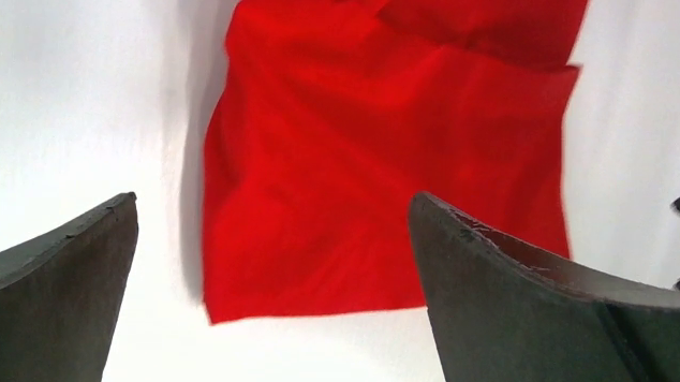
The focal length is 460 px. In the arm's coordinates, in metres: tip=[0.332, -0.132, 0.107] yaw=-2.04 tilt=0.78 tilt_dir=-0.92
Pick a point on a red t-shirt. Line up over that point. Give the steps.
Red t-shirt: at (378, 135)
Where the gripper would land: (199, 153)
Gap right in the picture ≈ 0.096 m
Gap up in the picture ≈ 0.005 m
Picture right, in the arm's axes = (cos(yaw), sin(yaw)) = (cos(-2.04), sin(-2.04)) = (-0.452, -0.892)
Picture up, in the arm's axes = (-sin(yaw), cos(yaw)) = (0.892, -0.452)
Move = gap right × picture right + gap up × picture up = 0.096 × (-0.452, -0.892) + 0.005 × (0.892, -0.452) = (-0.039, -0.088) m
Target = tip + move = (0.332, -0.132) + (-0.039, -0.088) = (0.293, -0.220) m
Distance to move = √((-0.039)² + (-0.088)²) = 0.096 m
Lined up before moving (within 0.02 m)? 0.096 ≥ 0.02, so no
